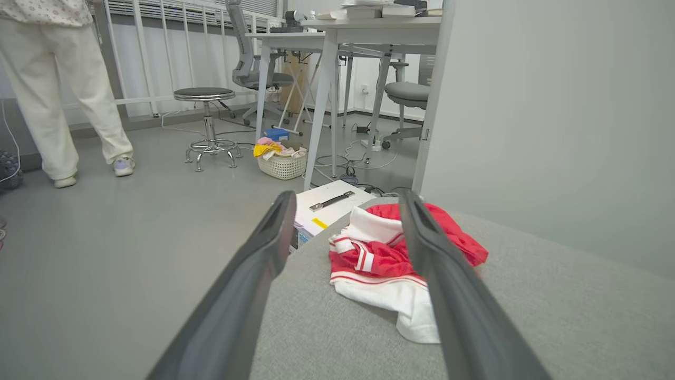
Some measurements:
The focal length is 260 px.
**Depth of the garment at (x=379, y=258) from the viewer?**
31.8 centimetres.

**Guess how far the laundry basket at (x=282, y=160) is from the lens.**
139.5 centimetres.

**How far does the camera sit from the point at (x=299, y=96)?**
283.5 centimetres.

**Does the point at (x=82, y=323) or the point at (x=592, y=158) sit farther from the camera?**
The point at (x=82, y=323).

